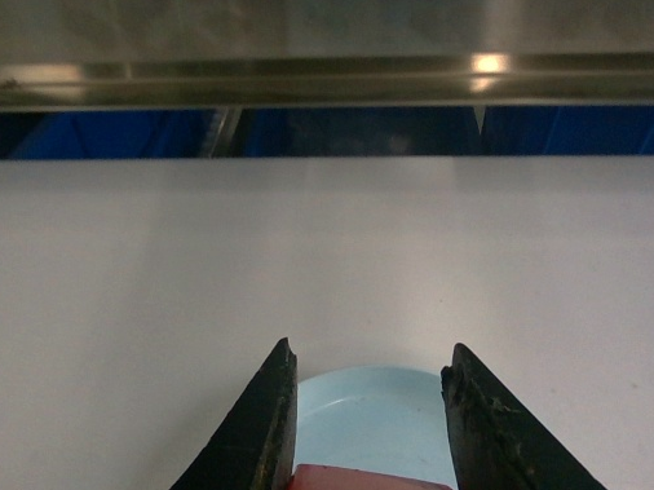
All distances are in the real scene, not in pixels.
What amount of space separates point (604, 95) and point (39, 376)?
372 mm

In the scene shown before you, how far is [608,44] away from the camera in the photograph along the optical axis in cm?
28.0

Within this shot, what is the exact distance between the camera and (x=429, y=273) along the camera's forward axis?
33.4 cm

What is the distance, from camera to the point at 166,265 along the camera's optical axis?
0.35 m

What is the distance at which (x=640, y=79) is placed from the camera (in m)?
0.30

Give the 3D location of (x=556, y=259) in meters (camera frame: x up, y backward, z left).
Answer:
(-0.009, -0.337, -0.149)

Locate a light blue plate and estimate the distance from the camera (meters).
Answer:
(370, 418), 0.275 meters

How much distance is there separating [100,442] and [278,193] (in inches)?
7.83

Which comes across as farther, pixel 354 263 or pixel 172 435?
pixel 354 263

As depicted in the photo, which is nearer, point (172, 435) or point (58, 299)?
point (172, 435)

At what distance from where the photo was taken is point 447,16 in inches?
10.68

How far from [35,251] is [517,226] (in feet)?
1.11

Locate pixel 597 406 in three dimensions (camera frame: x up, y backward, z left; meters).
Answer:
(-0.087, -0.278, -0.145)

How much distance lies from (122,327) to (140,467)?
3.48 inches

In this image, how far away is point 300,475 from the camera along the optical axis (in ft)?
0.28

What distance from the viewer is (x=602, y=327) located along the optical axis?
30.5cm

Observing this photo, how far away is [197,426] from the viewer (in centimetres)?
28.3
